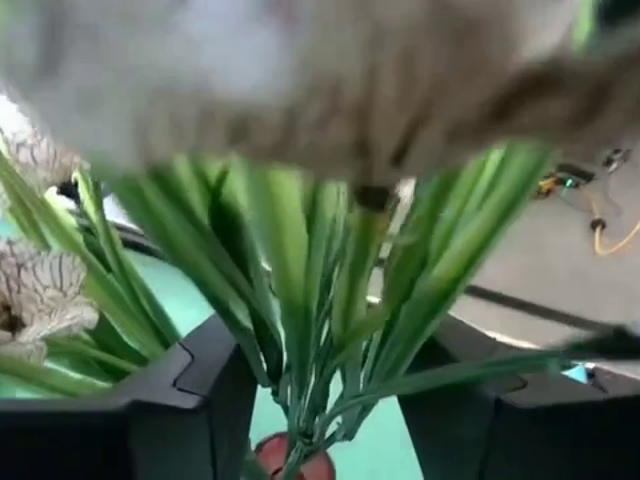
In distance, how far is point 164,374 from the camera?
0.06 m

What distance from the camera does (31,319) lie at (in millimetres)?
101

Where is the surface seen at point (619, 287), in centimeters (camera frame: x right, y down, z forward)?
(127.9, 20.3, 193.3)

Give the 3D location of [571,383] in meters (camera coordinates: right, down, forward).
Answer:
(0.036, 0.021, 0.065)

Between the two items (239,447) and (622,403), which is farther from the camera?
(239,447)

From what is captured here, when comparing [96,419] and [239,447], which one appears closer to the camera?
[96,419]

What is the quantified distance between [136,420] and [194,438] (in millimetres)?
17

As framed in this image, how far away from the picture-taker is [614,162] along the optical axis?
294.3 centimetres

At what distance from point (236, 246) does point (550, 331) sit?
186.8cm

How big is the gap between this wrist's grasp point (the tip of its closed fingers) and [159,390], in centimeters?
5.8

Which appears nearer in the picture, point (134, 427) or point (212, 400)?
point (134, 427)

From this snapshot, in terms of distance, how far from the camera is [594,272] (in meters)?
2.00

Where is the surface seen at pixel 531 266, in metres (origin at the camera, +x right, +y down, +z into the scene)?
(0.932, 0.115, 1.979)

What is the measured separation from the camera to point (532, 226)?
2237 mm

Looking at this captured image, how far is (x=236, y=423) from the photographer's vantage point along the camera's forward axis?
0.07 metres

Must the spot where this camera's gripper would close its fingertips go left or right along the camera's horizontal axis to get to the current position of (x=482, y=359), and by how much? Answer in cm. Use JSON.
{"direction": "right", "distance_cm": 2.2}

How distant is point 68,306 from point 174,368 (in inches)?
2.26

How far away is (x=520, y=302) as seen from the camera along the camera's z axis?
1794 millimetres

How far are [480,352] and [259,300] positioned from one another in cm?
3.9

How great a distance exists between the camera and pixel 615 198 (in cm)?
257.9

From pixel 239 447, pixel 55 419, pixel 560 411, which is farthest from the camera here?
pixel 239 447

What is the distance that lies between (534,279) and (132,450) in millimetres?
2103

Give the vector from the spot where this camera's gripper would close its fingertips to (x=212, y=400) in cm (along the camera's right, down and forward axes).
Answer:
(-1.8, 0.4, -5.3)

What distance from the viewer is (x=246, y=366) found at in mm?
78

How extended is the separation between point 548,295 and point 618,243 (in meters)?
0.67

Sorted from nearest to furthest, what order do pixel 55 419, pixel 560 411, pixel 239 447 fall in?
pixel 55 419, pixel 560 411, pixel 239 447
